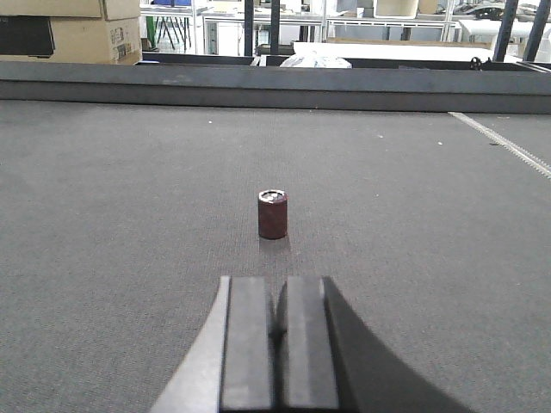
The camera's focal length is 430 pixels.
Question: Which one is more distant from the lens: the surface at (27,233) or the surface at (113,394)? Tell me briefly.
Answer: The more distant is the surface at (27,233).

Question: Tell me: the surface at (68,154) or the dark tabletop seen at (129,216), which is nearer the camera? Tell me briefly.
Answer: The dark tabletop seen at (129,216), I think.

Question: Tell me the distance from the camera to the cylindrical capacitor seen at (271,214). I need it in centimeters. No need to be exact. Tell me briefly.
Answer: Estimated at 42cm.

Question: which is nearer, the surface at (470,339) or the surface at (364,397)
Tell me briefly.
Answer: I'd say the surface at (364,397).

Question: Could you figure out which of the surface at (230,221) and the surface at (435,323) is farther away? Tell me briefly.
Answer: the surface at (230,221)

